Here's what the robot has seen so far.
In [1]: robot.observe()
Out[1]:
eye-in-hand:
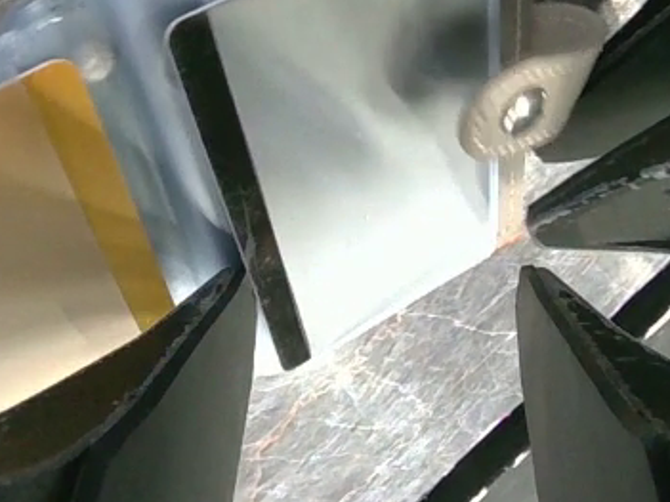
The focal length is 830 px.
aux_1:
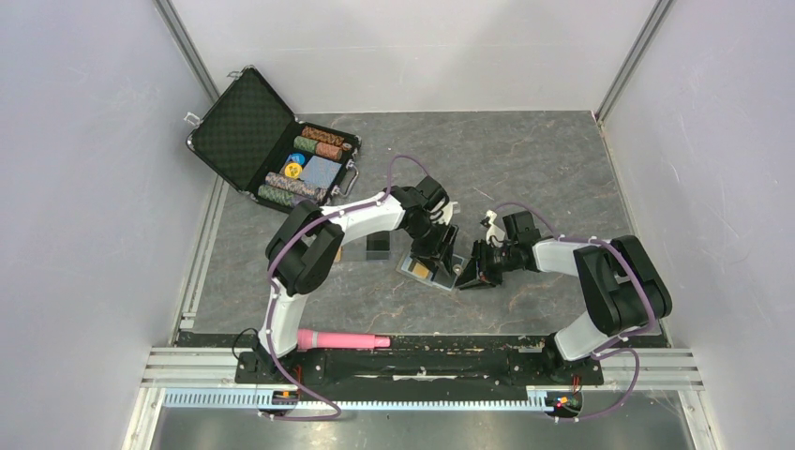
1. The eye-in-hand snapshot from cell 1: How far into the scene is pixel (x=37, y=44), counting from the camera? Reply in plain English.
About 0.109 m from the camera.
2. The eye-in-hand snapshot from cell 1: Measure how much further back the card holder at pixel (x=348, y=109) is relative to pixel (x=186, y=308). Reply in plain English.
The card holder at pixel (x=348, y=109) sits 0.021 m further back.
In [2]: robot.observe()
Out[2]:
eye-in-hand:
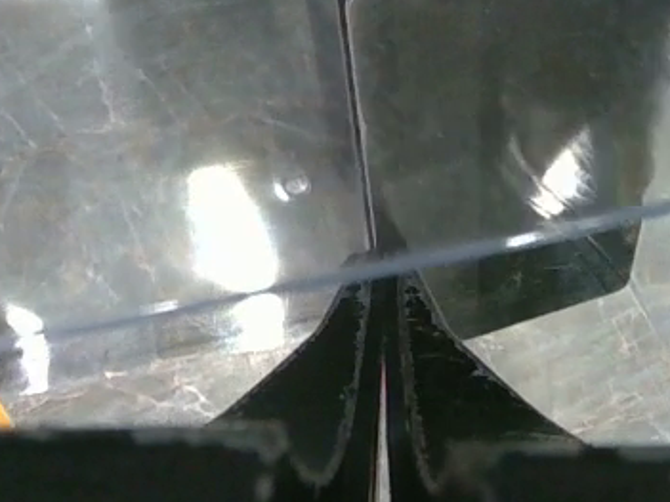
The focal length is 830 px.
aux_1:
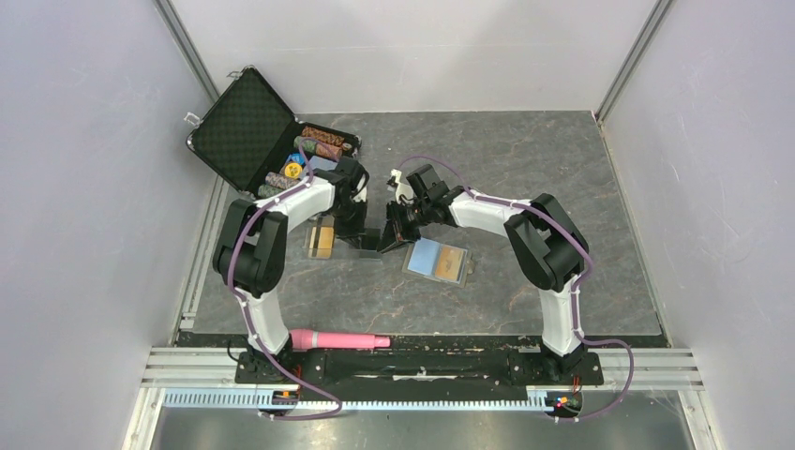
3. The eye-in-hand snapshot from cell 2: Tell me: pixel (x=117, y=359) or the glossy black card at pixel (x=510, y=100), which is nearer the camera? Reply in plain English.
Closer: the glossy black card at pixel (x=510, y=100)
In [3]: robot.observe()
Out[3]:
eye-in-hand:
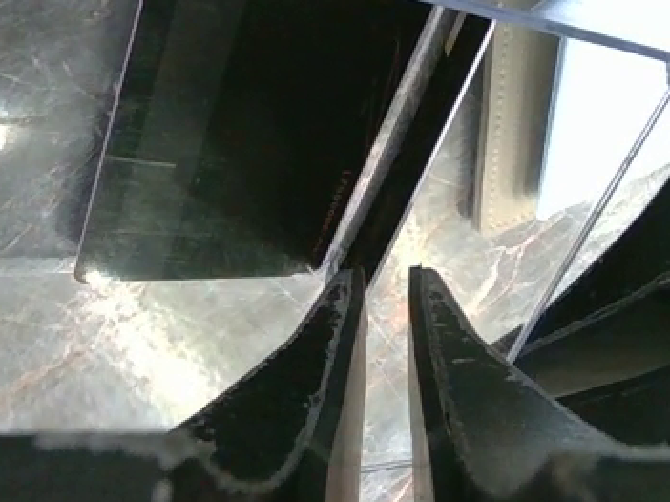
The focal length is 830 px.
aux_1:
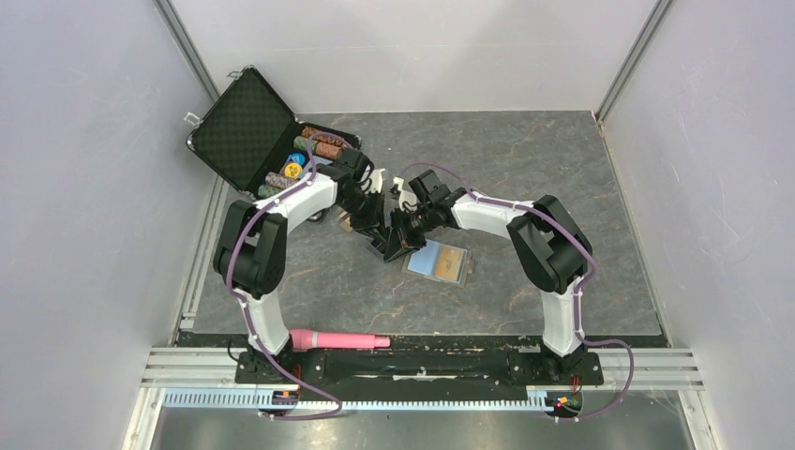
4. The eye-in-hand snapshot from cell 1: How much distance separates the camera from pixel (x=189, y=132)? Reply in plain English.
Maybe 0.129 m.
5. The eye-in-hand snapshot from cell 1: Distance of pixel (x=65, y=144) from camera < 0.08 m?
nope
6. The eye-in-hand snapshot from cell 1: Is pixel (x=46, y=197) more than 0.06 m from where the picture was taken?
yep
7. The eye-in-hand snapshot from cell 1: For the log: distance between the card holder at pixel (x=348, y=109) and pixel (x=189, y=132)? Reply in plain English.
I get 0.029 m.
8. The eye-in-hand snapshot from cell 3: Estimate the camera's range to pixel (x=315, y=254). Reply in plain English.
Somewhere near 0.212 m.
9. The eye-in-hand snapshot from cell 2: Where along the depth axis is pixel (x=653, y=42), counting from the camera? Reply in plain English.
That's 0.127 m.
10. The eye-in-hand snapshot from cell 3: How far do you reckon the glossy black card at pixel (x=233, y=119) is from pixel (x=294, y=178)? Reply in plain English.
Best guess: 0.024 m.
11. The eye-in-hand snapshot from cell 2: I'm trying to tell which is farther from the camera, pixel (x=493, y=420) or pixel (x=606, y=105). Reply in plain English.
The farther one is pixel (x=606, y=105).
